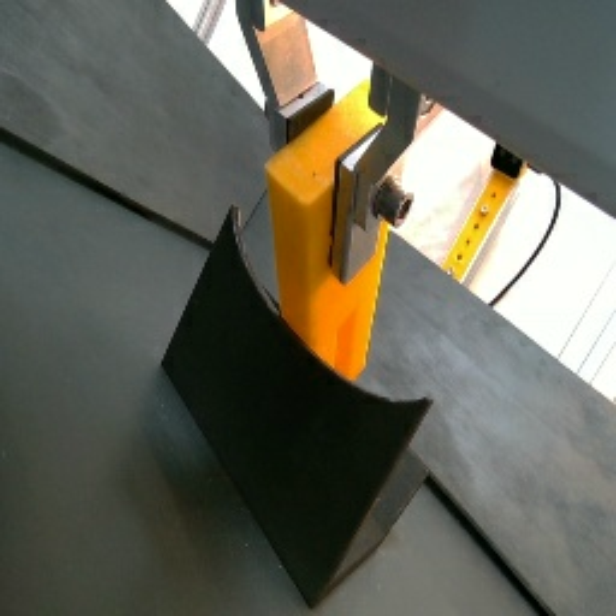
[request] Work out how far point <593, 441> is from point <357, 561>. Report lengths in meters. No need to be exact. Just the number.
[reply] 0.32
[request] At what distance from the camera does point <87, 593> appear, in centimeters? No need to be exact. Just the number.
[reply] 10
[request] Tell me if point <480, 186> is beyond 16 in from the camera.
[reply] yes
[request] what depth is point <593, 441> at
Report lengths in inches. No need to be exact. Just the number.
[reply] 14
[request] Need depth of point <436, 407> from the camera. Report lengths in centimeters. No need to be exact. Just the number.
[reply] 37
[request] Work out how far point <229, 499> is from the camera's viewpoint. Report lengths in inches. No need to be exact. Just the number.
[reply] 6
